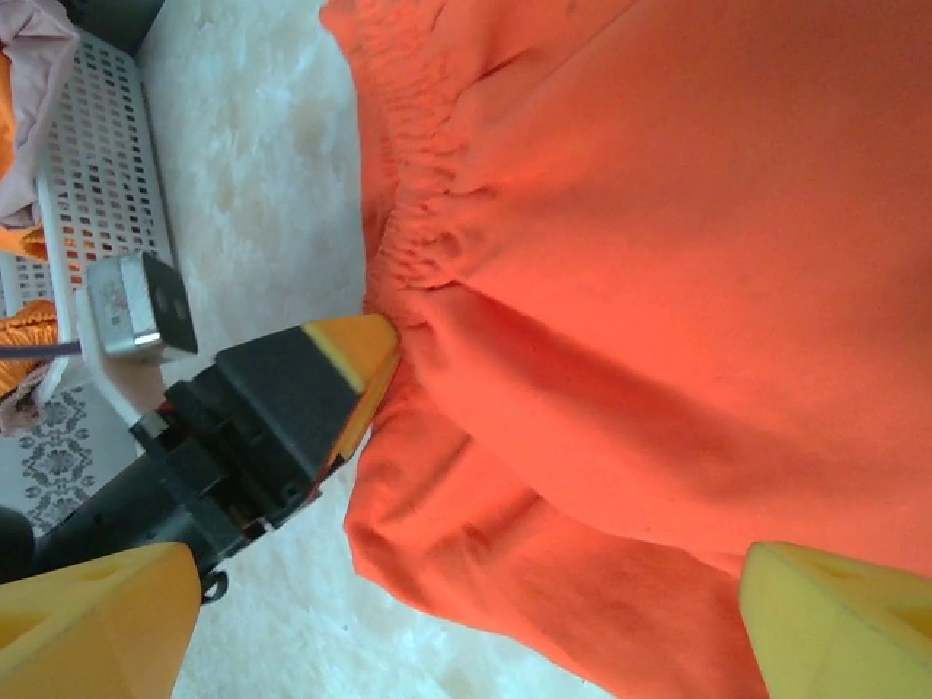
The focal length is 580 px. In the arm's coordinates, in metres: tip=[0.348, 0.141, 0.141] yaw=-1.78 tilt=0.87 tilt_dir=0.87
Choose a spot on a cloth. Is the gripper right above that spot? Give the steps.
Cloth: at (656, 291)
Spot straight below the gripper: (714, 463)
Error right in the image ≈ -0.017 m
Error up in the image ≈ 0.047 m
Image right, in the arm's axes = (cos(yaw), sin(yaw)) = (cos(-1.78), sin(-1.78)) = (-0.208, -0.978)
Image up, in the arm's axes = (-sin(yaw), cos(yaw)) = (0.978, -0.208)
Move = error right × image right + error up × image up = -0.017 × (-0.208, -0.978) + 0.047 × (0.978, -0.208) = (0.050, 0.007) m
Target = tip + move = (0.348, 0.141) + (0.050, 0.007) = (0.398, 0.148) m
Distance to move = √(0.050² + 0.007²) = 0.050 m
Lined up (within 0.02 m)? 0.050 ≥ 0.02, so no
